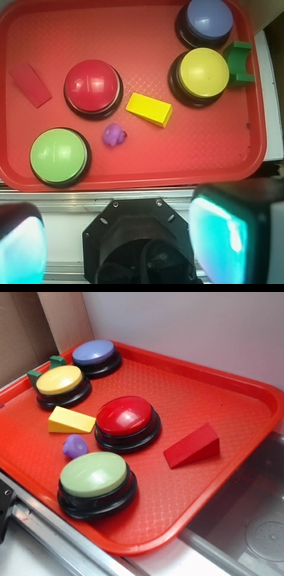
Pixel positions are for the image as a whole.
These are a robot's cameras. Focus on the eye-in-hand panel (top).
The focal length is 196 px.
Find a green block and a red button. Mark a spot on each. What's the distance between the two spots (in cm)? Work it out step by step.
Green block: at (238, 62), depth ~ 29.1 cm
Red button: at (93, 87), depth ~ 25.7 cm
Offset in the image plane ~ 22.6 cm
Depth offset = 29.1 - 25.7 = 3.4 cm
Total distance = sqrt(offset in the image plane**2 + depth offset**2) = sqrt(22.6**2 + 3.4**2) = 22.9 cm
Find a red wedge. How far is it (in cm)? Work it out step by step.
Pixel: (30, 84)
Edge pixels: (16, 65), (43, 103)
Size in pixels = sqrt((43 - 16)**2 + (103 - 65)**2) = 47 px
Physical size ~ 7.2 cm
Depth = focal length * physical size / size in pixels = 196 * 7.2 / 47 = 30.0 cm
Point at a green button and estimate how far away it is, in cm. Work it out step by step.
Pixel: (57, 156)
Edge pixels: (29, 157), (90, 157)
Size in pixels = 90 - 29 = 61 px
Physical size ~ 7.8 cm
Depth = focal length * physical size / size in pixels = 196 * 7.8 / 61 = 25.1 cm
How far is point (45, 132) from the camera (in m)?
0.253
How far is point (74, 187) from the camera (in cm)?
28.2
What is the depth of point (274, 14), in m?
0.259
